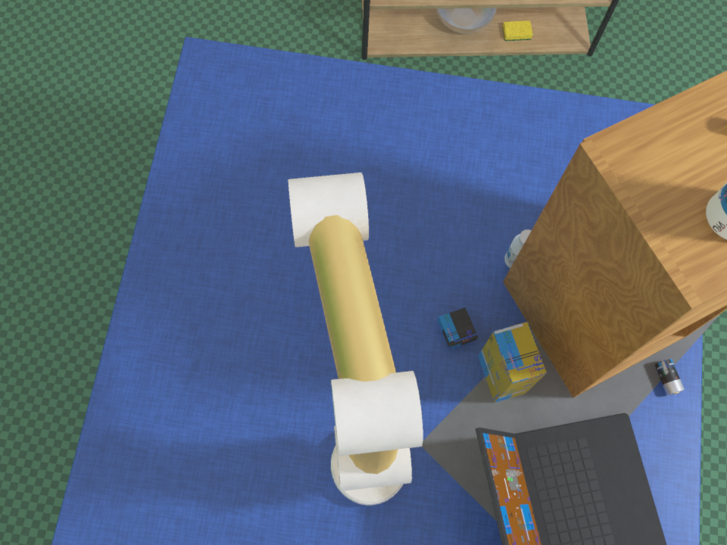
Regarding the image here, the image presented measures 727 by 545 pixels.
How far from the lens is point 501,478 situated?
1374 mm

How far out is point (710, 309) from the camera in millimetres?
1326

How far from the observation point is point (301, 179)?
128.0 cm

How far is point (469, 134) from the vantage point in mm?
1747

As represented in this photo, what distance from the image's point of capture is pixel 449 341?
157.2cm

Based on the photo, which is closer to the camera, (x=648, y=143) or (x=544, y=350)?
(x=648, y=143)

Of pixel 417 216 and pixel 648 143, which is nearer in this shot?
pixel 648 143

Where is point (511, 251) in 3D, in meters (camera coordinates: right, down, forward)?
(0.280, -0.039, 1.594)

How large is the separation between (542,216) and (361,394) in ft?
1.426

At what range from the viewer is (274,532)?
4.830ft

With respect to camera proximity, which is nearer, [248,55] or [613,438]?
[613,438]

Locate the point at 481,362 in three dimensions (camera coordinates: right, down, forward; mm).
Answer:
(220, 168, 1575)

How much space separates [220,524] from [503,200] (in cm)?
82.2

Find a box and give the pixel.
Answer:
(457, 328)

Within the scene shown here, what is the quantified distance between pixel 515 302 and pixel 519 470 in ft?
1.064

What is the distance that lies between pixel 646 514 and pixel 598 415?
18.9 centimetres

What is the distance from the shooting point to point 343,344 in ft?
3.819

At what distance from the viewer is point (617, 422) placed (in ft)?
5.053
